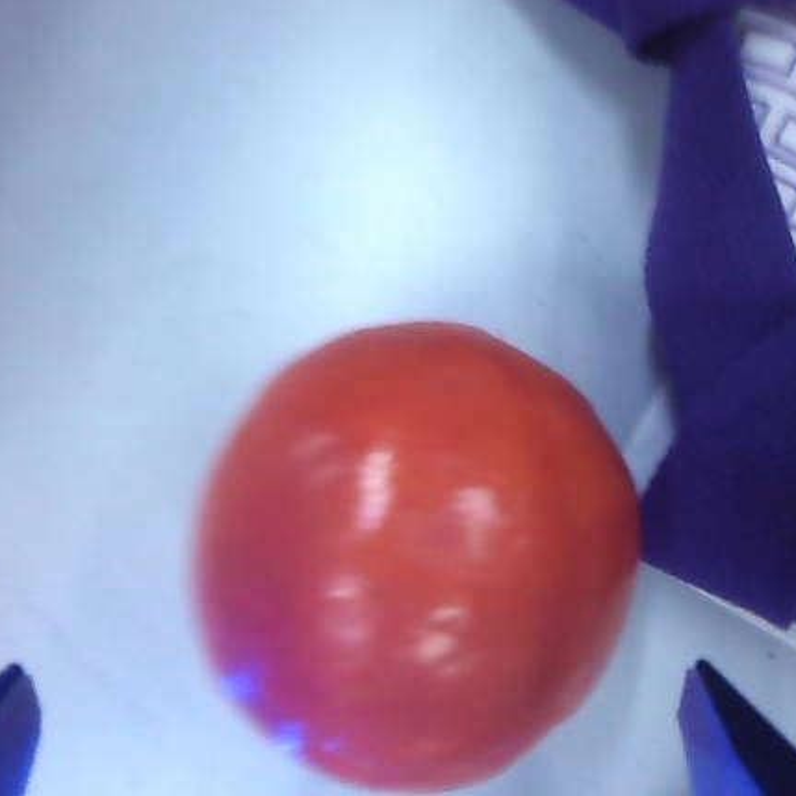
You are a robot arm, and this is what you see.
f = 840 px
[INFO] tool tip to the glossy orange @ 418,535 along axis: 3 cm.
